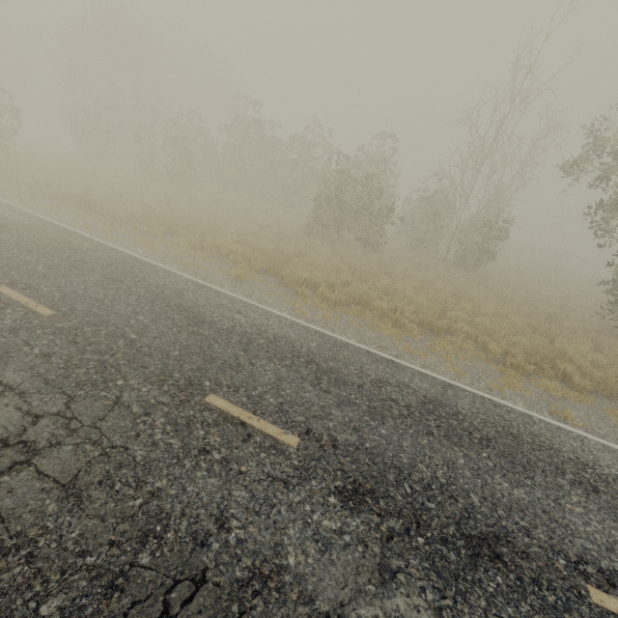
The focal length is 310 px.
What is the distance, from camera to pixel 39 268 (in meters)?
6.99

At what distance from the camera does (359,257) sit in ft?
53.7

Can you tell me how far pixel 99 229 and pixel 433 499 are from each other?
13.0 metres

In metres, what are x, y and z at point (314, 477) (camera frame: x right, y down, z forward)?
(0.07, 2.07, 3.79)

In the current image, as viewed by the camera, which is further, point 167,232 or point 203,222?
point 203,222

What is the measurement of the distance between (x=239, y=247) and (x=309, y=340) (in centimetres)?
594

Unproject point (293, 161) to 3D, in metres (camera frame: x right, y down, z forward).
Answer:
(-1.27, -11.73, 24.61)

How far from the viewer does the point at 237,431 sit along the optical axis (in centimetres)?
416

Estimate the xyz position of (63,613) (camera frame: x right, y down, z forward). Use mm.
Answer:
(-1858, 2303, 2336)

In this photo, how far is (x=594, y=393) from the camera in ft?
27.3

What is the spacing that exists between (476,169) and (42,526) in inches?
787

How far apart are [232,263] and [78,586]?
9579 mm

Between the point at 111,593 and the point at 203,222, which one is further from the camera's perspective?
the point at 203,222

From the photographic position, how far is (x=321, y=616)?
263 centimetres

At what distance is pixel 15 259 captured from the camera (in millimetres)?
7152

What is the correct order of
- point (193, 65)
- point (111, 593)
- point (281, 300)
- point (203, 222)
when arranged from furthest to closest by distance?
point (193, 65) → point (203, 222) → point (281, 300) → point (111, 593)

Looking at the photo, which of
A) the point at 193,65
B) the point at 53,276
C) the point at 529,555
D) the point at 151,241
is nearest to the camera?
the point at 529,555

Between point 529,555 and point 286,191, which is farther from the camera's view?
point 286,191

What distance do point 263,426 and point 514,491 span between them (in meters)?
3.61

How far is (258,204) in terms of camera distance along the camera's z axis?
1002 inches
